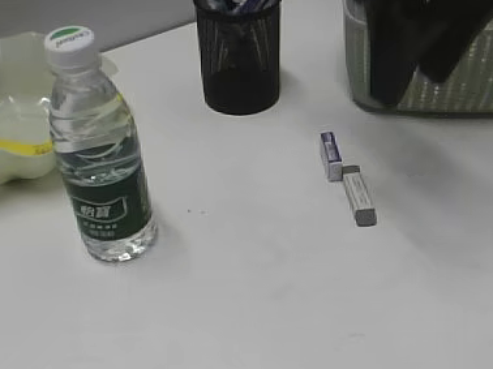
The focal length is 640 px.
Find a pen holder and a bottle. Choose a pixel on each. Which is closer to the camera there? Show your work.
Pen holder: pixel (239, 43), depth: about 57.3 cm
Bottle: pixel (91, 121), depth: about 40.7 cm
Compare the depths: 40.7 < 57.3
Closer: bottle
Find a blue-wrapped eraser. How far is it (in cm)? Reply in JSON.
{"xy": [331, 161], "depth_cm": 54.1}
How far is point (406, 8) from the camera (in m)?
0.407
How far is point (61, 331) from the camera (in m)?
0.450
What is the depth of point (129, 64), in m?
0.707
